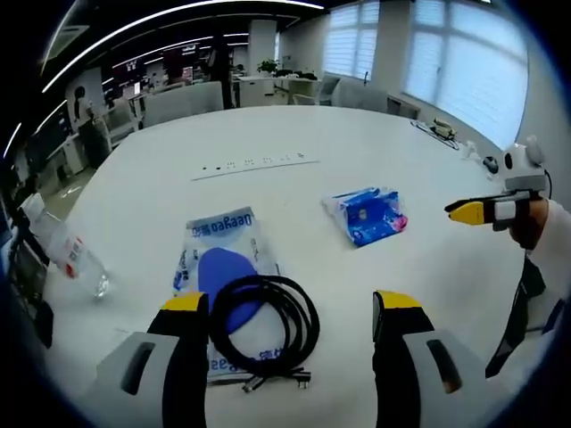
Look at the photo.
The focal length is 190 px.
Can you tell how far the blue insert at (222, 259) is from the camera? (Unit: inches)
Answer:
I'd say 8.7 in.
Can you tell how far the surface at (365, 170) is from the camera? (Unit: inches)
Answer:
I'd say 16.6 in.
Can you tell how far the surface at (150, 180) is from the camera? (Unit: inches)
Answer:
I'd say 14.0 in.
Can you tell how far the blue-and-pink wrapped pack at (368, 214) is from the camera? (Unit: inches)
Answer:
I'd say 11.7 in.
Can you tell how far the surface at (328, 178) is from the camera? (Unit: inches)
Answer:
I'd say 15.1 in.
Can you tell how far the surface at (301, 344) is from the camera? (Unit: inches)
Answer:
I'd say 5.8 in.
